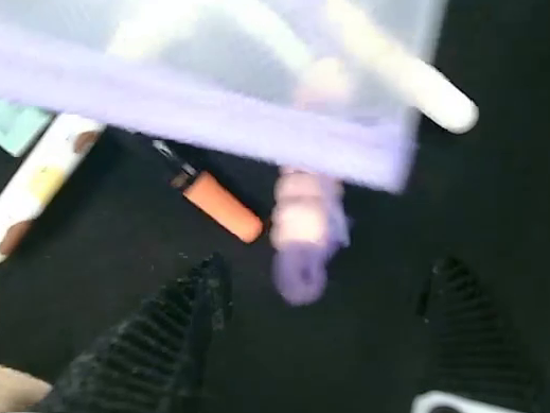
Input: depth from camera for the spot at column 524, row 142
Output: 166 mm
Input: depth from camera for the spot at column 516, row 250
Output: 182 mm
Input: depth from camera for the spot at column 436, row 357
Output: 92 mm
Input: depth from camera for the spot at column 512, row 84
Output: 158 mm
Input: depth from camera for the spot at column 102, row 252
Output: 163 mm
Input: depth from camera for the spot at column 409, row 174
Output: 167 mm
